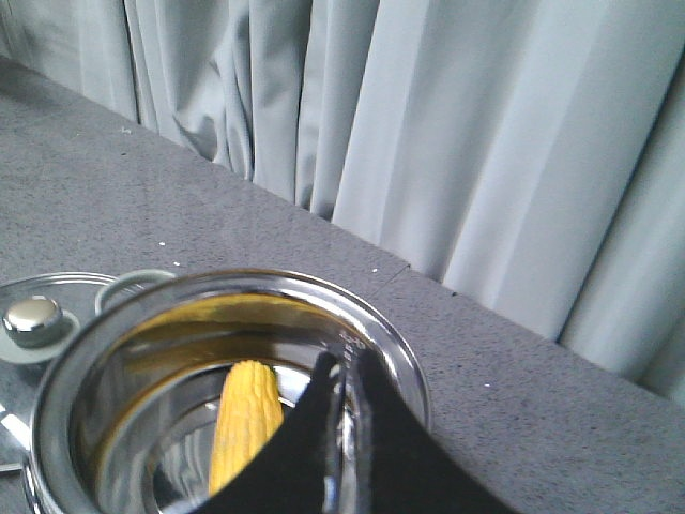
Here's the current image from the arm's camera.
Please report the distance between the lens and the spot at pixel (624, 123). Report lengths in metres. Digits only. 0.463
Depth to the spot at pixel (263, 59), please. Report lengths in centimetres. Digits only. 68.0
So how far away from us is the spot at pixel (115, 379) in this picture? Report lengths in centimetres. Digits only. 36.6
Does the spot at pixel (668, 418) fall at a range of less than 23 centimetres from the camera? no
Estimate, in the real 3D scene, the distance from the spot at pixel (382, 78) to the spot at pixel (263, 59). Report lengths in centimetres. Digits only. 18.0
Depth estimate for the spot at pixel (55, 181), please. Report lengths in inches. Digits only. 29.3
